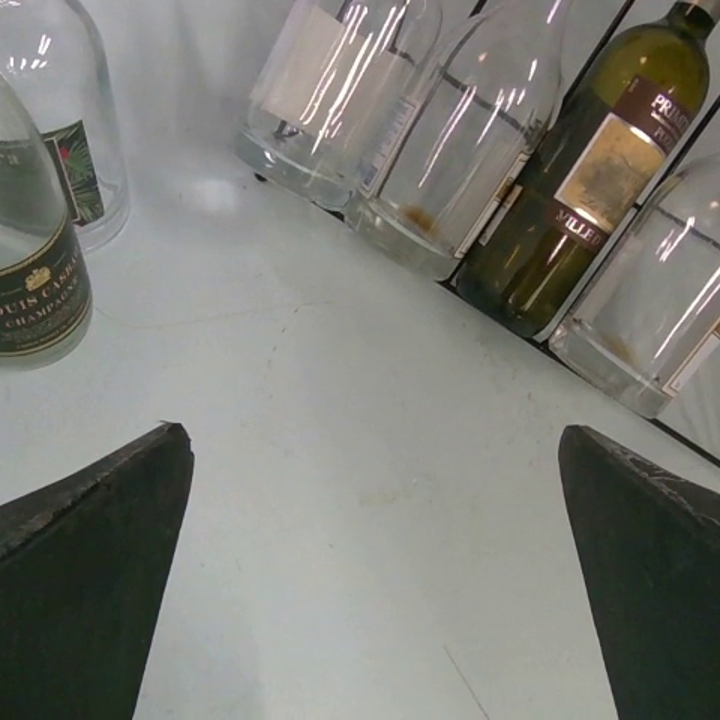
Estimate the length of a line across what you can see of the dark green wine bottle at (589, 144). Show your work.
True size ≈ 6.9 cm
Edges: (557, 122), (647, 184)
Size in pixels = sqrt((647 - 557)^2 + (184 - 122)^2) = 109 px
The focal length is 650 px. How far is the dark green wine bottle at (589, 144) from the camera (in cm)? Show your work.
Depth = focal length * true size / size in pixels = 650 * 6.9 / 109 = 41.1 cm
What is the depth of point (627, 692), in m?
0.11
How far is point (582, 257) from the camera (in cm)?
41.6
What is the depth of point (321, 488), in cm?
39.7
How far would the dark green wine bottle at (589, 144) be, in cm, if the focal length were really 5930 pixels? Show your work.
Depth = focal length * true size / size in pixels = 5930 * 6.9 / 109 = 375.4 cm
